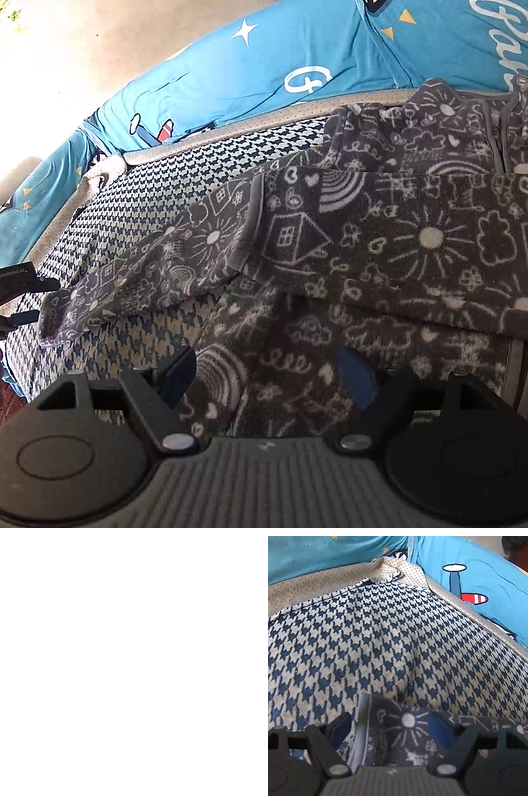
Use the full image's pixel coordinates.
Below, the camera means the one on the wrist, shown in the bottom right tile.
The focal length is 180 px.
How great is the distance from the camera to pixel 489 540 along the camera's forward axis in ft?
3.546

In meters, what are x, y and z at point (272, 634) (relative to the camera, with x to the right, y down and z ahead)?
(-0.185, -0.048, 0.222)

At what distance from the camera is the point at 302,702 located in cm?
17.6

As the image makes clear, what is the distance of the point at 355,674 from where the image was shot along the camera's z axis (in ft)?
0.724

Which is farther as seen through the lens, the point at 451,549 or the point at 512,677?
the point at 451,549

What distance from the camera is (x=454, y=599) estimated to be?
0.429 metres

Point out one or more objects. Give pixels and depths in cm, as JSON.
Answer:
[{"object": "blue cartoon-print sheet", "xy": [303, 546], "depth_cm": 24.8}, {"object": "houndstooth blanket", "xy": [352, 638], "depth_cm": 25.7}]

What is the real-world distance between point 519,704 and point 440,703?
0.161 metres

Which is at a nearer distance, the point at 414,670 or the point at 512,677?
the point at 414,670

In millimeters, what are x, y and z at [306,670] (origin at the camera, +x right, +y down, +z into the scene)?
(-111, 5, 202)

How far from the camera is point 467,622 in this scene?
15.11 inches

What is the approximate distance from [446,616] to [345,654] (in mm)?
242

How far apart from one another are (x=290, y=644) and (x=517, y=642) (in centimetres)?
47.5

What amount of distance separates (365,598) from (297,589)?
0.137 meters

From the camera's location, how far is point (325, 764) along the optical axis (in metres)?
0.059

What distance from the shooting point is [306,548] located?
0.840 ft

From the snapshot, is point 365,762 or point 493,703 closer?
point 365,762

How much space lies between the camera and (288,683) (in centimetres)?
18.5
